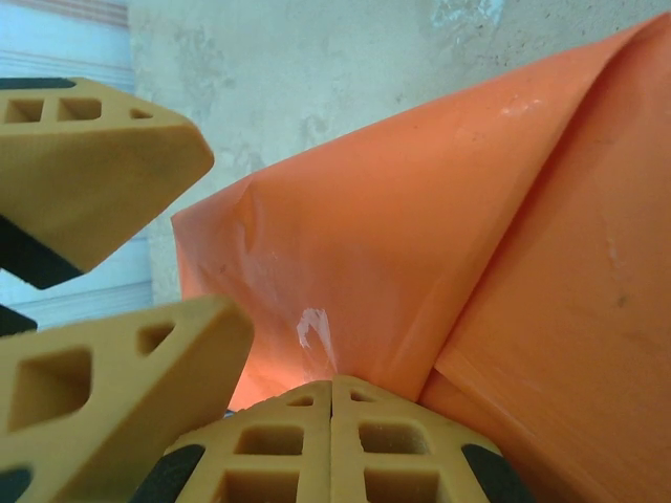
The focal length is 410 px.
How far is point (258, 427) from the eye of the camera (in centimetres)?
7.2

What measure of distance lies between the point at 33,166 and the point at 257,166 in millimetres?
283

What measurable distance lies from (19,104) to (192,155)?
43 millimetres

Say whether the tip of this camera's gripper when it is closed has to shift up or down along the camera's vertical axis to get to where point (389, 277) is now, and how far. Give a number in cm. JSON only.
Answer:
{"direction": "up", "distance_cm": 2.9}

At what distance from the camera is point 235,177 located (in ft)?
1.342

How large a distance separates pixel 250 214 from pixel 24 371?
60 mm

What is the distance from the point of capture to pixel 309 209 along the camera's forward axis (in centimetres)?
8.9

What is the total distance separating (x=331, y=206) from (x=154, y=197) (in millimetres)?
63

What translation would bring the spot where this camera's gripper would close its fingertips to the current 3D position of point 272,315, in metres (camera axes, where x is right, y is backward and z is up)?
(-0.017, -0.014, 0.016)

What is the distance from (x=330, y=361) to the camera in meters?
0.092

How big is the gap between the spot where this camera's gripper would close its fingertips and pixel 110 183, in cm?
8.2

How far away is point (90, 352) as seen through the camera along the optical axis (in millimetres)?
64

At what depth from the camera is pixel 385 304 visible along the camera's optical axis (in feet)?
0.248

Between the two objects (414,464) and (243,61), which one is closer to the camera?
(414,464)

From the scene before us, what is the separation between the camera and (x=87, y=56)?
57.5 cm

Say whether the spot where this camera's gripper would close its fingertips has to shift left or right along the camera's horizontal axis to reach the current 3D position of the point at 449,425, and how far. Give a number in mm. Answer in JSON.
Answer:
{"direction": "right", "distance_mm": 19}

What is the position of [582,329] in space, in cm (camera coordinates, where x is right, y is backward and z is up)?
(3.2, -5.2, -1.0)

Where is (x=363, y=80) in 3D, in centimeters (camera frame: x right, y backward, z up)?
(2.0, -27.2, 11.1)

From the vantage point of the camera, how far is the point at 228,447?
0.210 feet

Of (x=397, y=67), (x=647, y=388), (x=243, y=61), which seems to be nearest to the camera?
(x=647, y=388)

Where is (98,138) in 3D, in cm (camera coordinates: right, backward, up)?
(-5.7, -10.0, 2.7)

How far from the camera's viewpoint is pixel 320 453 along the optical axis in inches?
2.46

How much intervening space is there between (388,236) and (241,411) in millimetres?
42

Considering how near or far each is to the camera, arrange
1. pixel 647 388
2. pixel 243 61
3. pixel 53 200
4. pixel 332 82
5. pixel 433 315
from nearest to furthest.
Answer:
pixel 647 388, pixel 433 315, pixel 53 200, pixel 332 82, pixel 243 61

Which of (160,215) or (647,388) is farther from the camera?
(160,215)

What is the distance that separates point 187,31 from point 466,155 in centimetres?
47.6

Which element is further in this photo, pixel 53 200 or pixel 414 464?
pixel 53 200
